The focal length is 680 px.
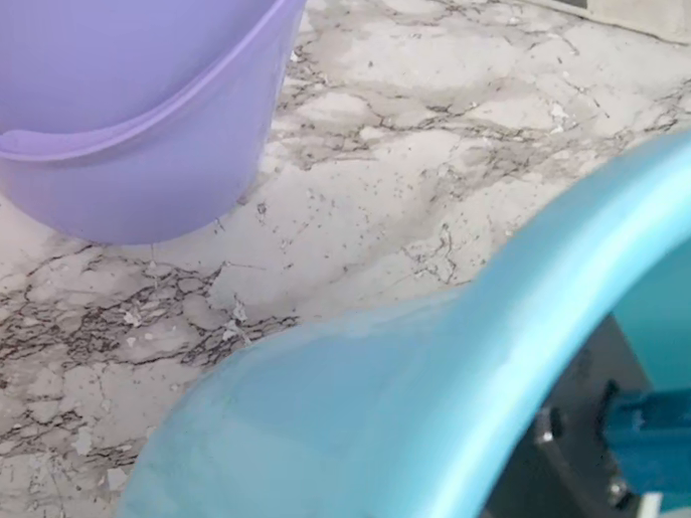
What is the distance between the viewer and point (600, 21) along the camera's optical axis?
20.99 inches

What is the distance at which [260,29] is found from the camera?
235 millimetres

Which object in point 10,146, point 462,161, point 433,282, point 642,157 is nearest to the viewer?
point 642,157

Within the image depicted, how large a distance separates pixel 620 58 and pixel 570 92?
0.06 m

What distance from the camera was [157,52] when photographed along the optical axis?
0.24 metres

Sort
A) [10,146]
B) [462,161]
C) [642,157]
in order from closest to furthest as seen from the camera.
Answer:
[642,157] → [10,146] → [462,161]

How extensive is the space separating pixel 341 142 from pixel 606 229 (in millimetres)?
349

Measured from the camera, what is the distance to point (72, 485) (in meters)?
0.28

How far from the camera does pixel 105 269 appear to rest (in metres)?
0.34

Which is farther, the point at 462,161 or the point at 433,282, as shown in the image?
the point at 462,161

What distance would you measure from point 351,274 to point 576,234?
297 millimetres

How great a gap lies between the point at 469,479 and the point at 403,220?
1.117ft

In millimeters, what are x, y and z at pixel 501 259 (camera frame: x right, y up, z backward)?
(17, -1, -77)

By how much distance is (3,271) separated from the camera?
325mm

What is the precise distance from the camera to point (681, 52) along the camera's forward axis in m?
0.54

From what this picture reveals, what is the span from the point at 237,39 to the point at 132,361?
0.15m

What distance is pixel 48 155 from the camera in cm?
25.4

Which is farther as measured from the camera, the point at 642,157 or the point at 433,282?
the point at 433,282

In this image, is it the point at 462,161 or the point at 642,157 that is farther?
the point at 462,161

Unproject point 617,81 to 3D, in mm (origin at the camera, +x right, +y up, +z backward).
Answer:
(179, 104, -507)

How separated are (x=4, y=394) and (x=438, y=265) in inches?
9.21

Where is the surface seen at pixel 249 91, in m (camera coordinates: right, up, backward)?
(-0.040, 0.061, -0.291)

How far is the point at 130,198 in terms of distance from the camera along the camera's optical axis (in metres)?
0.31
